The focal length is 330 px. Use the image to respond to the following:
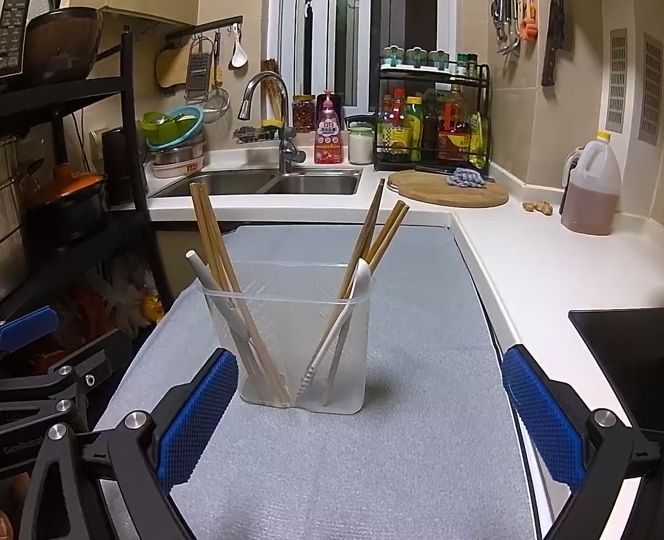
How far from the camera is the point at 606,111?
1.838ft

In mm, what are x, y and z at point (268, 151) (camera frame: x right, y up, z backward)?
(-270, 484, -1270)

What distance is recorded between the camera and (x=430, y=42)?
1044 mm

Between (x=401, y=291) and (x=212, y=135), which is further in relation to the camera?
(x=212, y=135)

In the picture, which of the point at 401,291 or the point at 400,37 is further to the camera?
the point at 400,37

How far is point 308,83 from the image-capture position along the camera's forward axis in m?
1.227

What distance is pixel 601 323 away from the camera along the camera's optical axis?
32.1 cm

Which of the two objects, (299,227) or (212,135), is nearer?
(299,227)

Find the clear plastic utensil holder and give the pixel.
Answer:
[310, 339]

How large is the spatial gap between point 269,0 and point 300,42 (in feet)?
0.825

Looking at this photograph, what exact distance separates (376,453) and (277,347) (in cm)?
14.1

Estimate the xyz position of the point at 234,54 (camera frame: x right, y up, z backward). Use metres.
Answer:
(-0.425, 0.865, -1.082)

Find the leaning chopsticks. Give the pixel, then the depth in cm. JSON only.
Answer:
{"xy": [215, 254], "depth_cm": 29.3}

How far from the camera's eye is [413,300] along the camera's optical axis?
19.44 inches

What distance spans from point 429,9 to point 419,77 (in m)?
0.394

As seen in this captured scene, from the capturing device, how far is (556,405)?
7.2 cm

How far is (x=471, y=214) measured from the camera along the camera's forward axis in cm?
69.5

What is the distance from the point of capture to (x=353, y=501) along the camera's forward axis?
0.237m

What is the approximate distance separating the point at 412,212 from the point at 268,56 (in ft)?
3.249

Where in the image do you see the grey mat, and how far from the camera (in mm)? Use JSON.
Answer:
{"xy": [369, 472], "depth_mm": 263}
